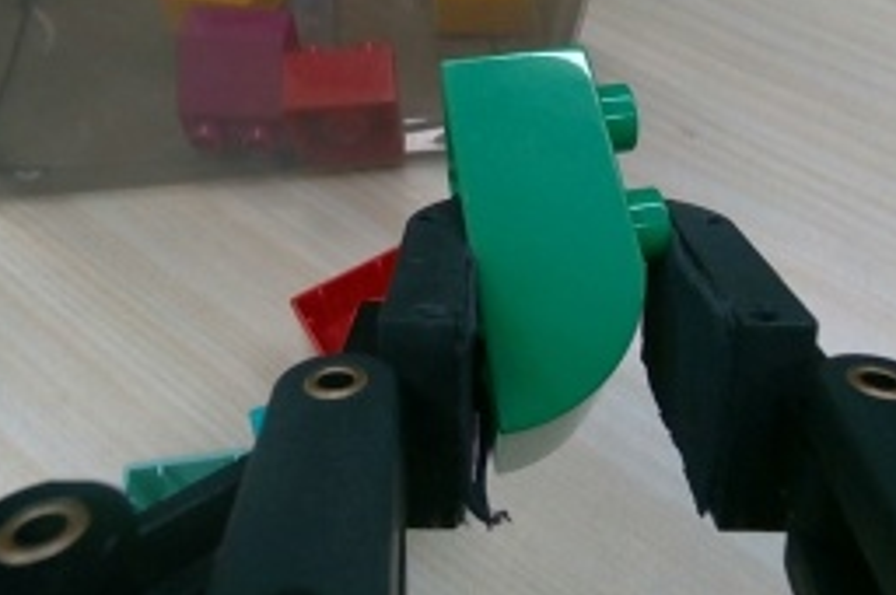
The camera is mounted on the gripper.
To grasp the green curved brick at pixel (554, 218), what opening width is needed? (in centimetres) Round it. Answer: Approximately 2 cm
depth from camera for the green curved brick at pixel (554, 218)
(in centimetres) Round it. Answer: Approximately 9 cm
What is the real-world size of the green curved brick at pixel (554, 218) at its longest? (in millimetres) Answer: Approximately 42 mm
